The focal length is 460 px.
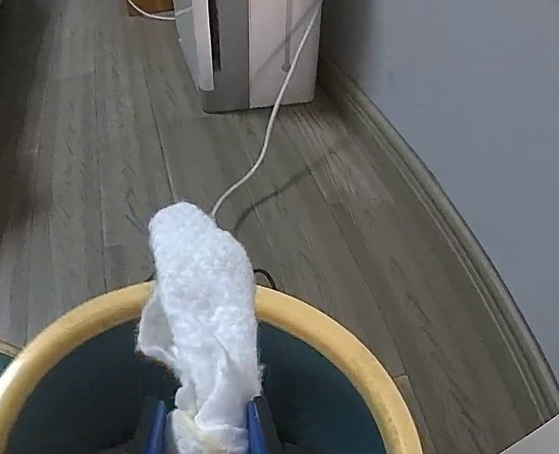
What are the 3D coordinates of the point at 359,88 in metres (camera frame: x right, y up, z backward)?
(0.158, 0.269, -0.861)

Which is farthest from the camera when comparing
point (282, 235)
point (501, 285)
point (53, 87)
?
point (53, 87)

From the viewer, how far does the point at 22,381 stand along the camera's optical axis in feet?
0.751

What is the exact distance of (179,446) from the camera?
0.328 ft

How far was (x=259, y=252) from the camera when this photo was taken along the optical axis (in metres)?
0.663

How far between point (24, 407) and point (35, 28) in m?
1.465

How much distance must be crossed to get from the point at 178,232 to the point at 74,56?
1.188 m

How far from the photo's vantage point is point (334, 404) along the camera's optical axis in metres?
0.289

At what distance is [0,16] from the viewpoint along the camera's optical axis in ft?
4.677

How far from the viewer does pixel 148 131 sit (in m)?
0.857

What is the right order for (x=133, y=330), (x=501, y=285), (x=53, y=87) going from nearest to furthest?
(x=133, y=330) → (x=501, y=285) → (x=53, y=87)

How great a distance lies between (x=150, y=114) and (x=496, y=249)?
68.6 cm

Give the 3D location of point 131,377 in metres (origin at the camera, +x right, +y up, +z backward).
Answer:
(-0.106, -0.107, -0.308)

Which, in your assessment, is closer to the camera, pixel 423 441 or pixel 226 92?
pixel 423 441

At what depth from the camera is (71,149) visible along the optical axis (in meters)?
0.815

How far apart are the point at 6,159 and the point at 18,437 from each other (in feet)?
2.423

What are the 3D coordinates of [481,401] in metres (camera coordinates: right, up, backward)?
(0.267, -0.209, -0.524)

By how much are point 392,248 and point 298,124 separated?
13.17 inches

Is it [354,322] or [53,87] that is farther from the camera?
[53,87]

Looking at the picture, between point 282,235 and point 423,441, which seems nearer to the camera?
point 423,441

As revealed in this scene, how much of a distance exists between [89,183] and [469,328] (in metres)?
0.647

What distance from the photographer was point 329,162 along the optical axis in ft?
2.688

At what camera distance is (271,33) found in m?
0.814
